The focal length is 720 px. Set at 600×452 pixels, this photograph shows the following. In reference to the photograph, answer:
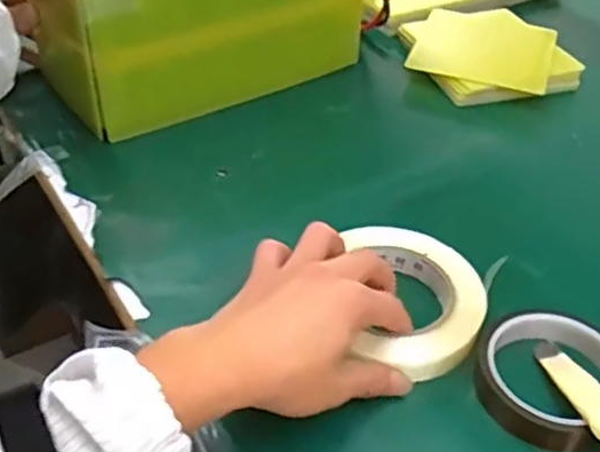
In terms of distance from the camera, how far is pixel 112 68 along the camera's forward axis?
587mm

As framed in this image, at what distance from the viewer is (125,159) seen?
0.61m

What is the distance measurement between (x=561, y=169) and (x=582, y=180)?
19 mm

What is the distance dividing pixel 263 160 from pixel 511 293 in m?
0.24

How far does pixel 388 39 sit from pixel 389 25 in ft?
0.05

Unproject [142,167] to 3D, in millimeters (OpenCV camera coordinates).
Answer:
(-131, -48, 600)

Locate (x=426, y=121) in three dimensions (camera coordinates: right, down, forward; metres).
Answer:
(0.117, -0.095, 0.660)

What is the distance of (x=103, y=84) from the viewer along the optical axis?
59.3 cm

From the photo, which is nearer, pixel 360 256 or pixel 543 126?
pixel 360 256

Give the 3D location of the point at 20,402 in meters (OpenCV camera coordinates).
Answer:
(-0.128, 0.081, 0.326)

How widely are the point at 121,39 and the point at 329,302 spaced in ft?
1.04

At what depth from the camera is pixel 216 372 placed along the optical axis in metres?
0.34

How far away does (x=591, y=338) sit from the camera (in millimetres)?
426

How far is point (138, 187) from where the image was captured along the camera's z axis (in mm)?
576

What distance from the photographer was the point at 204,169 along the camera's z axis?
0.59 m

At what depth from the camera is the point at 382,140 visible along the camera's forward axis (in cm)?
63.5

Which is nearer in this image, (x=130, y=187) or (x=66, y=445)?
(x=66, y=445)

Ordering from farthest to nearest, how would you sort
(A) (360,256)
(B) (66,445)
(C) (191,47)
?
(C) (191,47) → (A) (360,256) → (B) (66,445)

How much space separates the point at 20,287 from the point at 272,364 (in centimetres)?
60.2

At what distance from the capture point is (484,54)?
0.70 m

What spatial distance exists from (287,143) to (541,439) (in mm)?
327

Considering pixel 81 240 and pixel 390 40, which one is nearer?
pixel 81 240

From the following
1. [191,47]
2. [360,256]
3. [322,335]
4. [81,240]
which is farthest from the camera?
[191,47]
